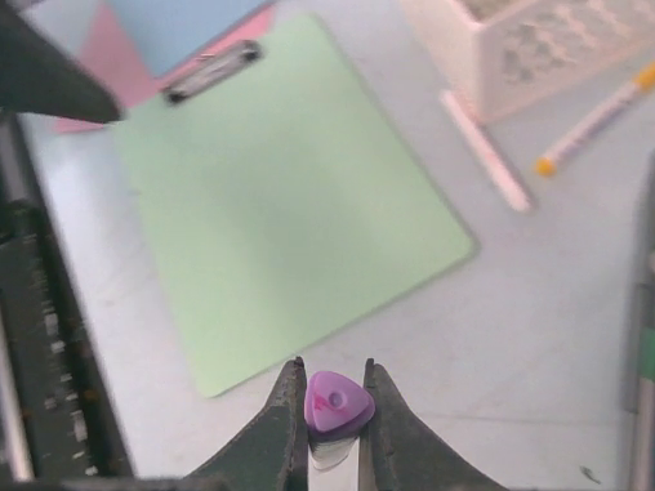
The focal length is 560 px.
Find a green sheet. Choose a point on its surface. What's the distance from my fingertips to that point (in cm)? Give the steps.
Where the fingertips would meet: at (339, 372), depth ≈ 14.9 cm
Green sheet: at (301, 222), depth ≈ 42.6 cm
Forward = object depth − fingertip depth = 42.6 − 14.9 = 27.7 cm
Right of the fingertips ≈ -3.2 cm
Down from the fingertips ≈ -8.4 cm
Straight-line distance = √(forward² + right² + down²) = √(27.7² + (-3.2)² + (-8.4)²) = 29.1 cm
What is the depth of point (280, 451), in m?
0.086
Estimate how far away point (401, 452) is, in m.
0.085
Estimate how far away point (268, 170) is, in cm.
45.5
